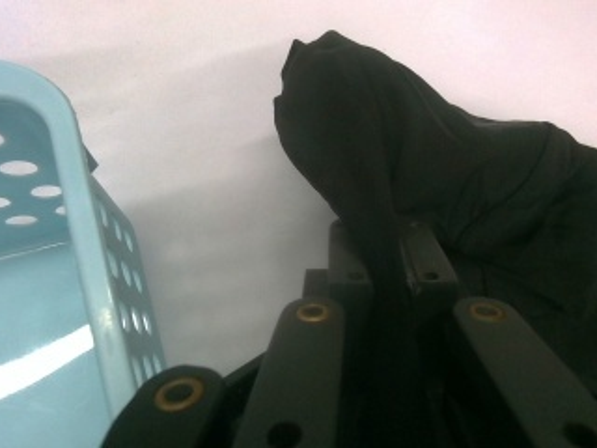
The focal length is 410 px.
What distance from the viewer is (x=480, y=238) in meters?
0.179

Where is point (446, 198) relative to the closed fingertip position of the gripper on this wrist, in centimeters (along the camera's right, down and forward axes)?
(4.6, -1.9, 6.3)

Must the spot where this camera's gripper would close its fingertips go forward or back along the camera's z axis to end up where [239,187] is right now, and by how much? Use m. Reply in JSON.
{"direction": "forward", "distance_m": 0.071}

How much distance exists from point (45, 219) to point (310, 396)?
12.9 centimetres

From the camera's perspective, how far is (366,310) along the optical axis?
0.271 feet

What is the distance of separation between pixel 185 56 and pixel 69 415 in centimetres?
15.6

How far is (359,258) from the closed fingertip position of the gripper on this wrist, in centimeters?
2.1

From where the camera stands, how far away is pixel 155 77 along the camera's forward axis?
192 millimetres

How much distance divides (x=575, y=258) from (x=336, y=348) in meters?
0.180

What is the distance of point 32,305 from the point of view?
158mm

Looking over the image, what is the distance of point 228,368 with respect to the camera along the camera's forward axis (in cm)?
16.4

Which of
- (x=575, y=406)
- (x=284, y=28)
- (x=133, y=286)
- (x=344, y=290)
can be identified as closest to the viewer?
(x=575, y=406)

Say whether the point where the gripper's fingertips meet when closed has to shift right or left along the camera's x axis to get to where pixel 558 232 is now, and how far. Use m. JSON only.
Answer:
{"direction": "right", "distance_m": 0.110}

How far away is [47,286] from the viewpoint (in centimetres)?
16.0

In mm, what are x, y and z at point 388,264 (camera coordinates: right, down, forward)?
(21, 9, 90)

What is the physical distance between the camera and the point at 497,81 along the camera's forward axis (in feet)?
0.720

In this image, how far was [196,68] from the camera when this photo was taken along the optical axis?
19.5cm

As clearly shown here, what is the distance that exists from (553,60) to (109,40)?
24.3cm

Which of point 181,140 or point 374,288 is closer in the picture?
point 374,288

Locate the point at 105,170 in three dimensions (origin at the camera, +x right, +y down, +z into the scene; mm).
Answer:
(-80, -22, 177)

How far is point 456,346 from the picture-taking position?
69 millimetres

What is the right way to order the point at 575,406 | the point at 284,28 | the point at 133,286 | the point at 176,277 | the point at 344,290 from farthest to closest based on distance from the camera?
the point at 284,28
the point at 176,277
the point at 133,286
the point at 344,290
the point at 575,406

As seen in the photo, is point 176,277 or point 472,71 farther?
point 472,71

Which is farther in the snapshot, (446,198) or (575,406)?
(446,198)

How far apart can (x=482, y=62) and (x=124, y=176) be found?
0.197 metres

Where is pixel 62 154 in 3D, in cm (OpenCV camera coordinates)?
(-5.0, -1.5, 9.1)

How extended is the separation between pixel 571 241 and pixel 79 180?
209 millimetres
